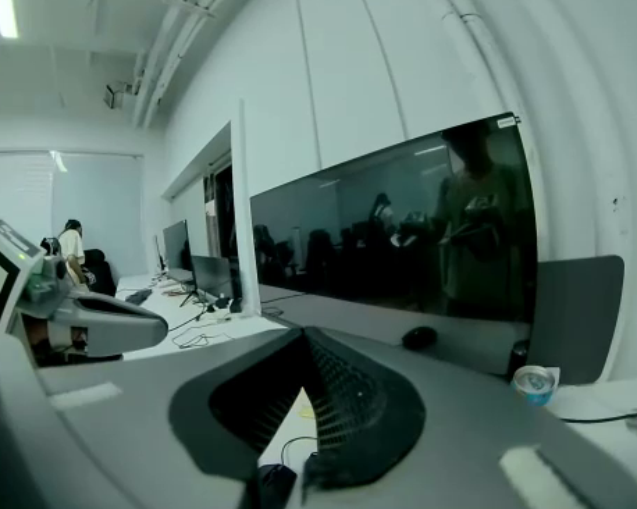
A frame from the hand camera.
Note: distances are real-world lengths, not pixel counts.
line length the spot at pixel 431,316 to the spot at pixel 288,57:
103 cm
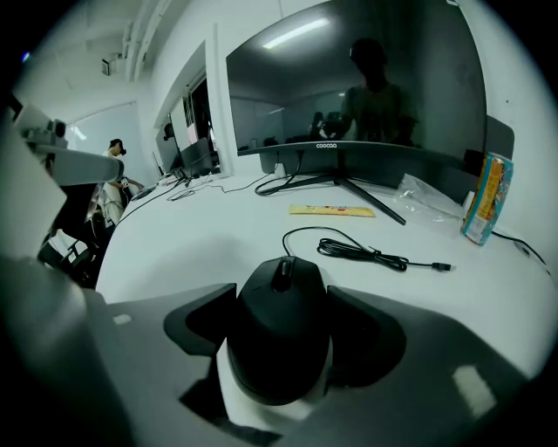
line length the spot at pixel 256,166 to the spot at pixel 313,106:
44 cm
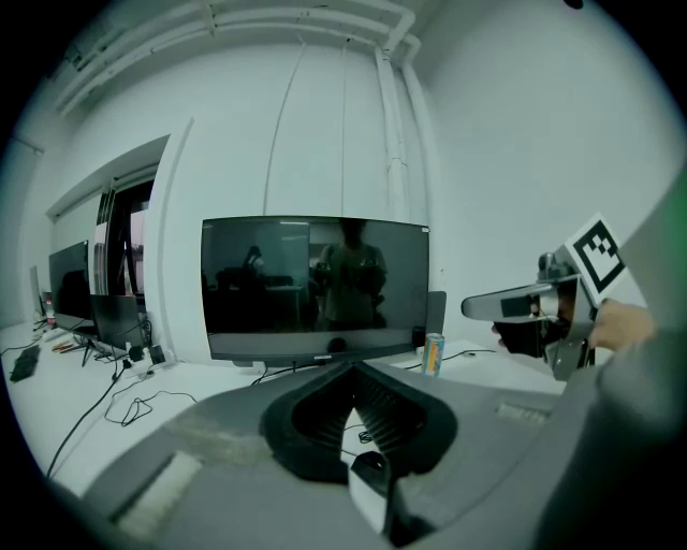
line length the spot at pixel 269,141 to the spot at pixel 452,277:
105 cm
